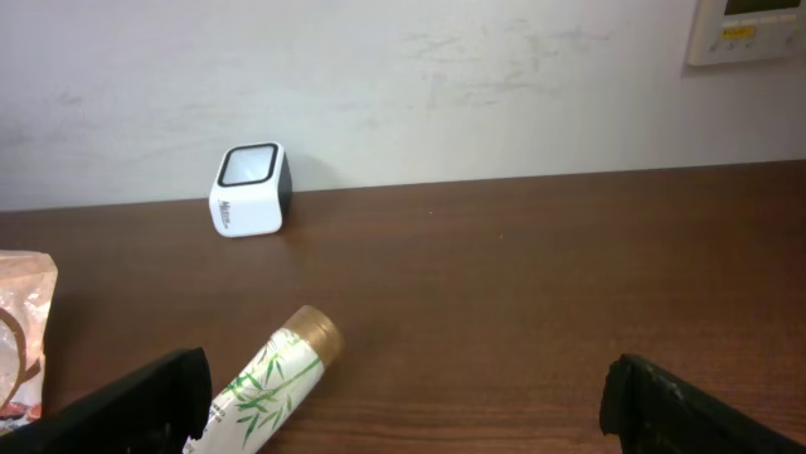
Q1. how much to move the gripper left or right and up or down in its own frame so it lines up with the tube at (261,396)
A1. 9.0 cm to the left, 13.9 cm down.

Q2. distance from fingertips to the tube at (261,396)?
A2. Approximately 20.6 cm.

